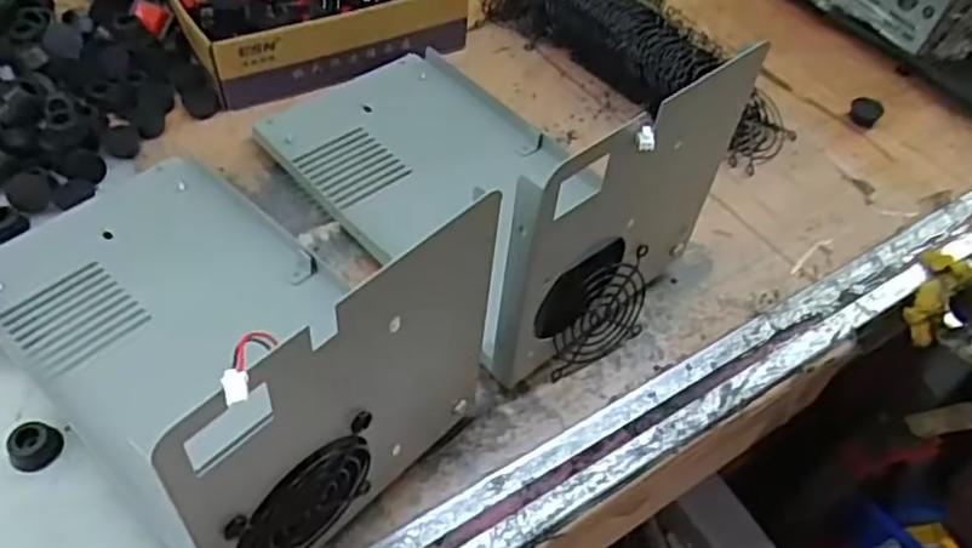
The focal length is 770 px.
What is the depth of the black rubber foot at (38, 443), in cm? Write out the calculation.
Opposite edges: (5, 446), (63, 446)
Real size ≈ 2.9 cm
Apparent size = 63 - 5 = 58 px
Distance = focal length × real size / apparent size = 770 × 2.9 / 58 = 38.5 cm
